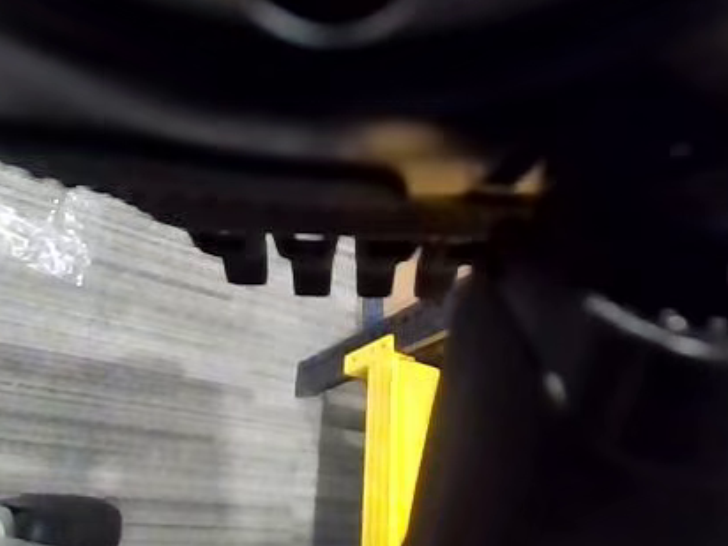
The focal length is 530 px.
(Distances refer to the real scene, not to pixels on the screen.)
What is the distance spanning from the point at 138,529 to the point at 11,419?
6.99 inches

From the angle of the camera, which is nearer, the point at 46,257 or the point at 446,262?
the point at 446,262

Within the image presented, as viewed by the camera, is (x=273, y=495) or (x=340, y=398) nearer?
(x=273, y=495)

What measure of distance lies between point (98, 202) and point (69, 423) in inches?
11.01

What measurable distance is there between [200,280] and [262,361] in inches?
5.47

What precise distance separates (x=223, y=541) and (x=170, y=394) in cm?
18.7

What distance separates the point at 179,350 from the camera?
0.661m

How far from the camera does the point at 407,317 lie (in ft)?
1.952

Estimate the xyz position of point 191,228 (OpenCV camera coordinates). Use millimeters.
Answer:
(-24, -6, 74)

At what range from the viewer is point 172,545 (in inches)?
22.33

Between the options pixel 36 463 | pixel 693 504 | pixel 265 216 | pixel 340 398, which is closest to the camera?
pixel 693 504

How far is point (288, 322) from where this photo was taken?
0.769 metres

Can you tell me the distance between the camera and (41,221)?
2.075 ft

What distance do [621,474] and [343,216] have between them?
0.041 meters

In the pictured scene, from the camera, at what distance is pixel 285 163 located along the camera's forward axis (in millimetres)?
55

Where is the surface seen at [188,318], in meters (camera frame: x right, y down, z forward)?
(-0.229, 0.063, 0.684)

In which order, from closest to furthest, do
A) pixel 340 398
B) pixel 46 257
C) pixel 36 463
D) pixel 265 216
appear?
pixel 265 216, pixel 36 463, pixel 46 257, pixel 340 398

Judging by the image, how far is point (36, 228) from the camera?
24.67 inches

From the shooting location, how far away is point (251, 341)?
0.723 m

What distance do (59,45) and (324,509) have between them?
0.724 m

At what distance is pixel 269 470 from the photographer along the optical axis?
2.176 feet

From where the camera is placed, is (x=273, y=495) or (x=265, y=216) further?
(x=273, y=495)

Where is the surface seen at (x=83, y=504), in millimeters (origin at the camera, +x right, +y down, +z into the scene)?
(-281, 233, 506)
